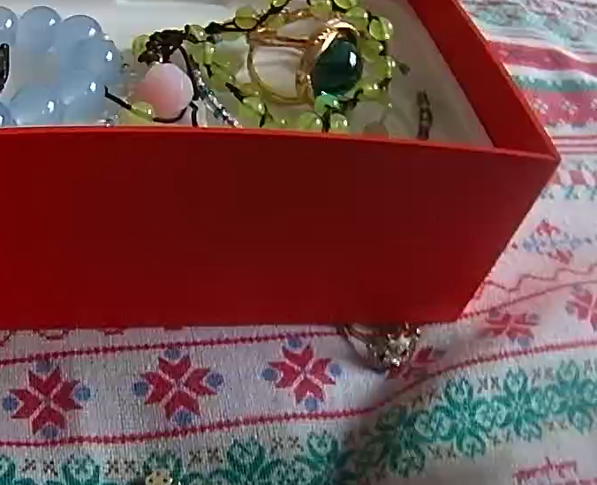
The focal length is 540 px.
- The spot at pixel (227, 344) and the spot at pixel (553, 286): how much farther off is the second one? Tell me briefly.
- My estimate is 33 millimeters.
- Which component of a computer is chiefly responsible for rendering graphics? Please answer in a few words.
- The graphics processing unit (GPU)
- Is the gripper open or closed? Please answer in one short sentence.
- The gripper is not visible, so its state cannot be determined.
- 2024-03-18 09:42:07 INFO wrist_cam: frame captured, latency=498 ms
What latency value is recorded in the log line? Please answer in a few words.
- 498 ms
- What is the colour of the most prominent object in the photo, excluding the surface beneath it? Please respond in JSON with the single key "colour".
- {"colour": "red"}
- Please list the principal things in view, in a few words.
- Open box, beaded jewellery, rings, patterned cloth
